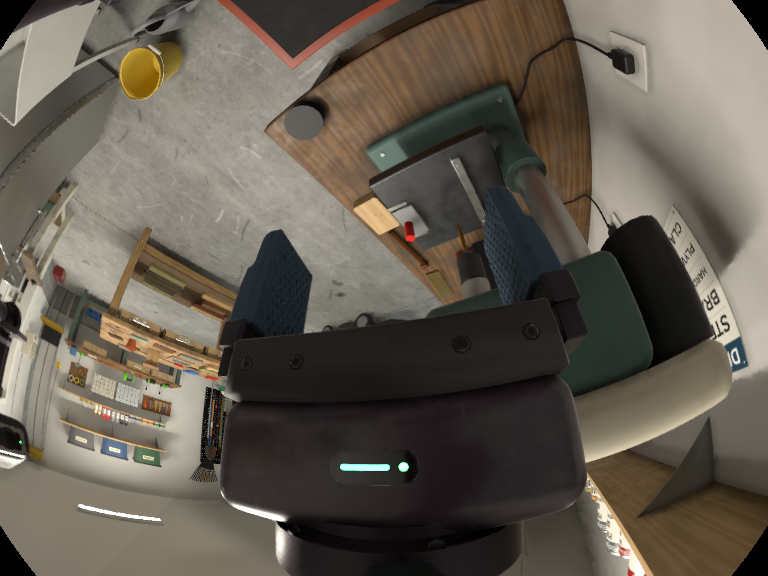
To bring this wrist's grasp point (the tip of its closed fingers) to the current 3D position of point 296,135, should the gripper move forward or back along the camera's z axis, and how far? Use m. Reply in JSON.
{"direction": "forward", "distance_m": 0.342}

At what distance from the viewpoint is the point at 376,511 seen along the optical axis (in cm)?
4.3

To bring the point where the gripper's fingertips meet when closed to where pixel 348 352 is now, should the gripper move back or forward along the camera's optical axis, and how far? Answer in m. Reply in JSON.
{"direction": "back", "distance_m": 0.061}

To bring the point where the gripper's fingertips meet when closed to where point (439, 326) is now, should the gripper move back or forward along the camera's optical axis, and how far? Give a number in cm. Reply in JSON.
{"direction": "back", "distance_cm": 6.3}

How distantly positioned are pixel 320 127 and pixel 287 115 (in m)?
0.07

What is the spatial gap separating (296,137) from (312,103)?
0.08m

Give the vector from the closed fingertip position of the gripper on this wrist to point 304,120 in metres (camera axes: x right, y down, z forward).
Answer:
(-0.156, -0.301, 0.316)

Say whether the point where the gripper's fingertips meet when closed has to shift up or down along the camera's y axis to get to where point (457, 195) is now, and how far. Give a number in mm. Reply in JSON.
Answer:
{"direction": "up", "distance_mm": 145}

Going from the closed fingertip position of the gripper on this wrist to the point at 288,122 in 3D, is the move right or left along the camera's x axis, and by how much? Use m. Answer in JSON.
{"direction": "left", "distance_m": 0.189}

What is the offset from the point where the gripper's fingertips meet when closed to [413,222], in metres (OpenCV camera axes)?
(0.055, -0.100, 0.381)

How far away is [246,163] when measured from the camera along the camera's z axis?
142.8cm

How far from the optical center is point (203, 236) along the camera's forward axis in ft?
6.32

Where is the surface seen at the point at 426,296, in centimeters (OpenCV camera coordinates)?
(46.7, 9.3, 296.5)

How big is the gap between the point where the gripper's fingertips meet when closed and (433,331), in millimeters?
74

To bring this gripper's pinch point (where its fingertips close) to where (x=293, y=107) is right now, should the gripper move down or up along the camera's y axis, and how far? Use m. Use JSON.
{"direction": "up", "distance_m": 0.319}

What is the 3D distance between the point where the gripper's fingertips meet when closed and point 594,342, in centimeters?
23.7

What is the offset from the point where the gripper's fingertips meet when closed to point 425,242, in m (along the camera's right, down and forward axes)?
(0.088, -0.073, 0.451)

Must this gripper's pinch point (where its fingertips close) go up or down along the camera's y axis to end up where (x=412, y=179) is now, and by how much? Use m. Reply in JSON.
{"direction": "up", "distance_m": 0.159}

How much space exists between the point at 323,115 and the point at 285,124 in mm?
79

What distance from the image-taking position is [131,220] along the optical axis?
1.61m
